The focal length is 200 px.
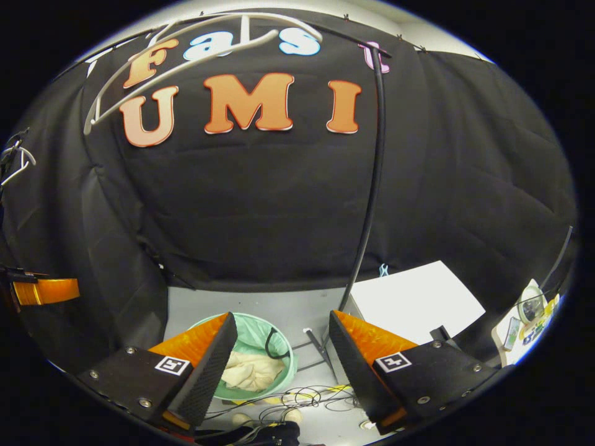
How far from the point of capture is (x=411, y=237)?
1168 mm

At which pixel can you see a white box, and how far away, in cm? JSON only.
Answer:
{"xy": [417, 297], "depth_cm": 59.2}

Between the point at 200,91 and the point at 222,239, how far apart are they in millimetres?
812

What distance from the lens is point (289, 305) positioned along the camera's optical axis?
1.170 metres

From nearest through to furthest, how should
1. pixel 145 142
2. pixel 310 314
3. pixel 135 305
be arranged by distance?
pixel 145 142, pixel 135 305, pixel 310 314

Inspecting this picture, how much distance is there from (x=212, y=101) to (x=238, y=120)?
0.151m

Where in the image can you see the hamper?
[259, 331]

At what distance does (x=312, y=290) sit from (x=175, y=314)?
950mm

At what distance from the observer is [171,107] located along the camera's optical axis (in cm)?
55.5

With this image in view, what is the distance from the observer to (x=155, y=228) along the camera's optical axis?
0.859 meters

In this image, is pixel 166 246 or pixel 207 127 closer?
pixel 207 127

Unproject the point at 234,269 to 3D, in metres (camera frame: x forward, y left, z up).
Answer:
(1.091, 0.366, -0.308)

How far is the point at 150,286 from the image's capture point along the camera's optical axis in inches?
35.99

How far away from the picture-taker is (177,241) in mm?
934

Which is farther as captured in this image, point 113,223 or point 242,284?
point 242,284

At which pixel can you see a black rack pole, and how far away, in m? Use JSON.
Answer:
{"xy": [375, 186], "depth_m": 0.380}

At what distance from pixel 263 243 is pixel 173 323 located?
0.851 meters

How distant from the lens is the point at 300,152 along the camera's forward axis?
2.551 ft

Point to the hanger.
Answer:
[178,59]

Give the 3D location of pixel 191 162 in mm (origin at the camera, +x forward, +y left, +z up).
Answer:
(722, 443, 298)

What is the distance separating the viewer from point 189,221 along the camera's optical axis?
2.879 feet
